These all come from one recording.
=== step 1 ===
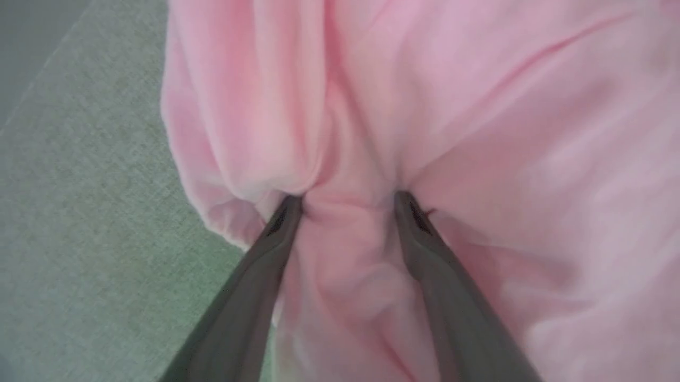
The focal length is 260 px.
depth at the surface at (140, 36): 9 cm
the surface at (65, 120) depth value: 9 cm
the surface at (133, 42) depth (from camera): 9 cm
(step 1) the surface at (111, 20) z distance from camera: 9 cm
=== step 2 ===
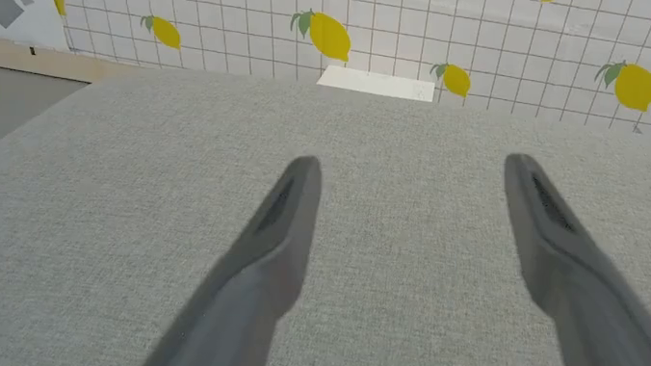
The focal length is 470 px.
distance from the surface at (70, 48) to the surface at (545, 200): 120 cm
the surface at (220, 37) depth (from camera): 96 cm
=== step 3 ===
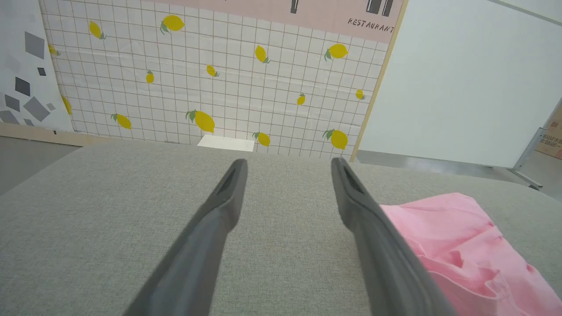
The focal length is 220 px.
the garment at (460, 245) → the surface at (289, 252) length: 17 cm
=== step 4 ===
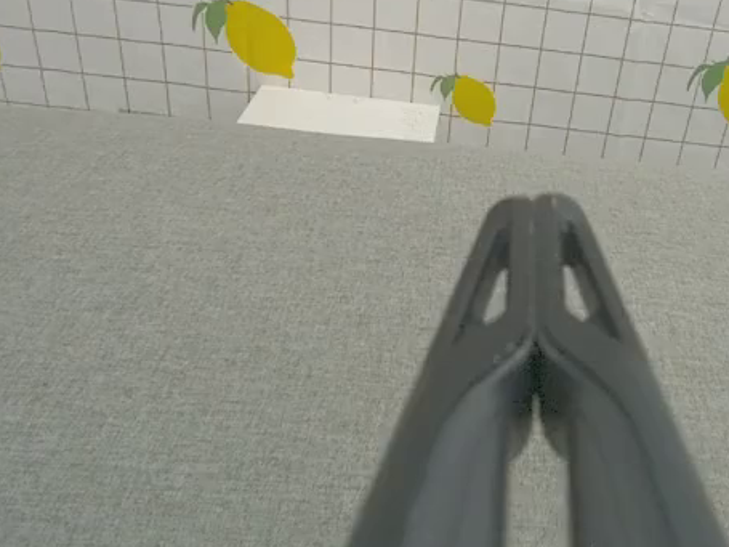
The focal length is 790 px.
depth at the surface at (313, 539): 24 cm
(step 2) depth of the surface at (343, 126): 36 cm
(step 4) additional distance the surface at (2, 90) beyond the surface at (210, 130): 58 cm
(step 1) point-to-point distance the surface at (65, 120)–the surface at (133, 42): 4 cm
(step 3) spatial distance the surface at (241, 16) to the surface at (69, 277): 79 cm
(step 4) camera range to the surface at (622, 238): 36 cm
